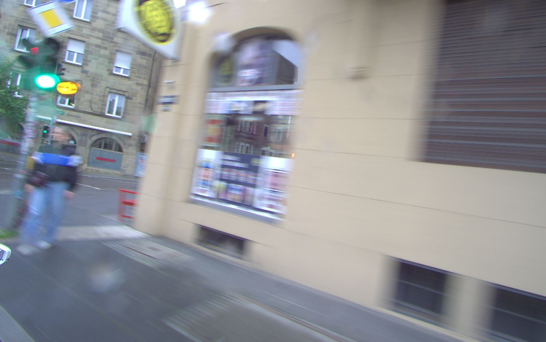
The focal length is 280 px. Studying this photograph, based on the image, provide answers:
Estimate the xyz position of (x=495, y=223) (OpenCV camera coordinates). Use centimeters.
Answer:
(230, 45, 291)

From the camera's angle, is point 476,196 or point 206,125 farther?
point 206,125

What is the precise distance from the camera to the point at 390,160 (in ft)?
11.4

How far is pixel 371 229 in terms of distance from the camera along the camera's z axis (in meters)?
3.51

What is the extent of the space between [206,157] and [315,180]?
2.41 m

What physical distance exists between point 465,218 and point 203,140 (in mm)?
4360

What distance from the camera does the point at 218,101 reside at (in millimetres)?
5327

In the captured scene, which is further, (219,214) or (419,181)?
(219,214)

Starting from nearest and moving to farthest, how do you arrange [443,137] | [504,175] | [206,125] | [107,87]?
1. [504,175]
2. [443,137]
3. [206,125]
4. [107,87]

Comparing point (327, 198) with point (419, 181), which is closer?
point (419, 181)

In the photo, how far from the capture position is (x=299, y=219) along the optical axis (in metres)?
4.00

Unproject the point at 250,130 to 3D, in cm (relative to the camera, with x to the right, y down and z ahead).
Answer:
(-81, -160, 968)

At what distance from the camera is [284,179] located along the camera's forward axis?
4391 millimetres

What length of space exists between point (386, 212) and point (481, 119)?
1.43 metres

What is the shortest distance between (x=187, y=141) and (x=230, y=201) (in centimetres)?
147

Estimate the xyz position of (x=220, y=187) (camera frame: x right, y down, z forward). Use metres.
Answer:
(-0.98, 0.15, 5.10)

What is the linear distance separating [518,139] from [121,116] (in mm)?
26484

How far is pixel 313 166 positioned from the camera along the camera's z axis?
3995 millimetres

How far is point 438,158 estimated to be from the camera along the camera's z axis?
3305mm

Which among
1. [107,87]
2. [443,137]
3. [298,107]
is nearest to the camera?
[443,137]

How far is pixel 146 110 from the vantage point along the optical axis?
25.3 metres

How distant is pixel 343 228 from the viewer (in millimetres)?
3688

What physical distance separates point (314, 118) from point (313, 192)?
3.37 ft
